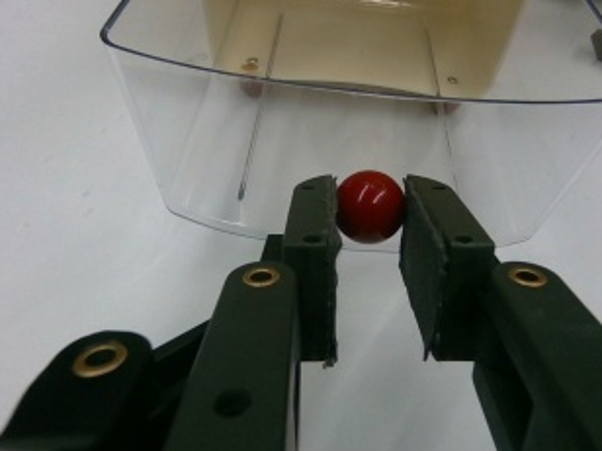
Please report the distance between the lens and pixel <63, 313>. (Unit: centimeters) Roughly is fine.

14

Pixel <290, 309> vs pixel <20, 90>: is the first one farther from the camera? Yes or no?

No.

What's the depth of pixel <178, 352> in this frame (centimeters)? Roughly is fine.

7

